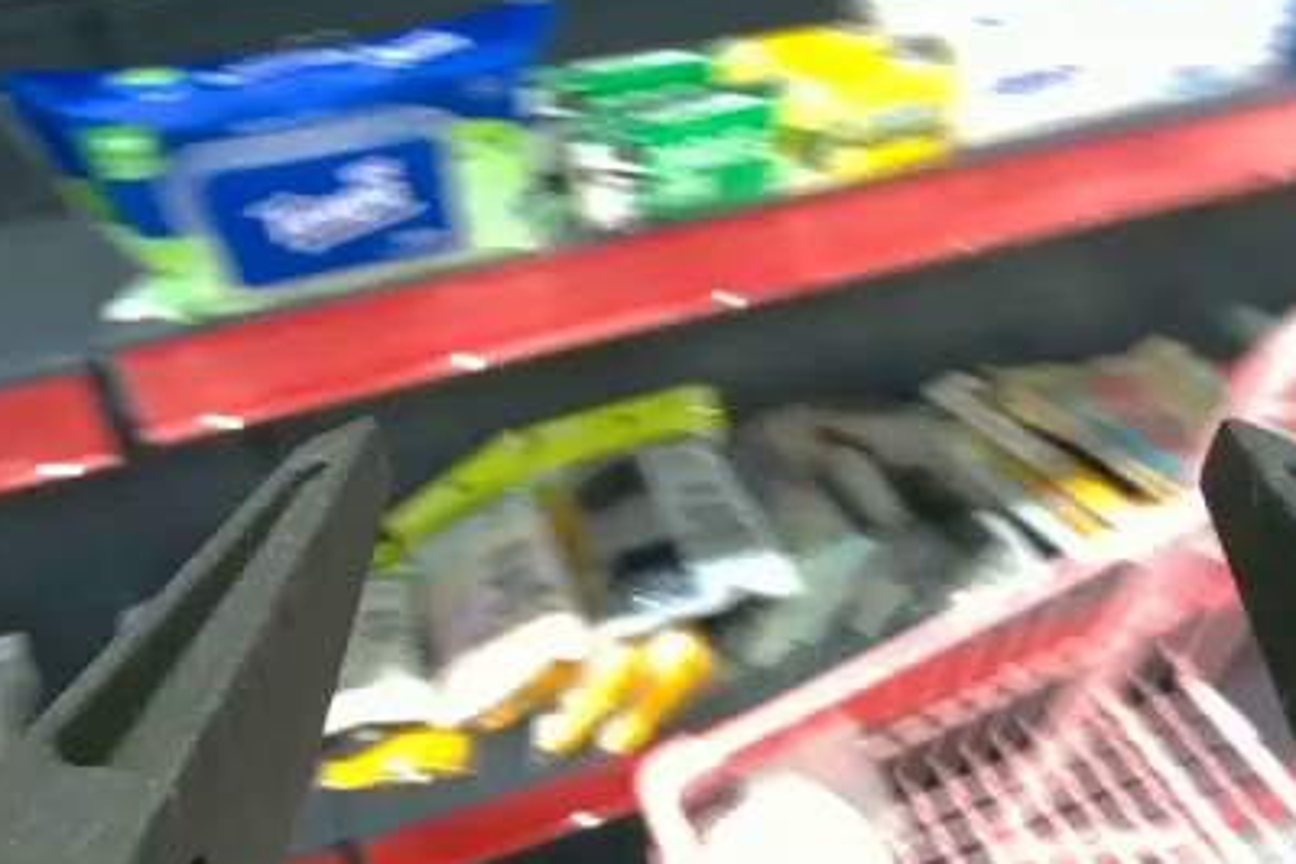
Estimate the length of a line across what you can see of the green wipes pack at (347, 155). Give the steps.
Actual span ≈ 18.1 cm
Edges: (72, 196), (532, 129)
Span in pixels = √((532 − 72)² + (196 − 129)²) = 465 px
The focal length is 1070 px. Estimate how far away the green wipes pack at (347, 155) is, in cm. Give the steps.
Distance = focal length × actual span / span in pixels = 1070 × 18.1 / 465 = 41.6 cm
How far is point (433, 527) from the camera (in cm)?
85.5
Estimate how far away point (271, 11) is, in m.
0.67
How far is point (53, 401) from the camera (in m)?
0.45
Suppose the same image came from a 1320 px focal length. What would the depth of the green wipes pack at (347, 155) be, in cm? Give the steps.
Distance = focal length × actual span / span in pixels = 1320 × 18.1 / 465 = 51.4 cm
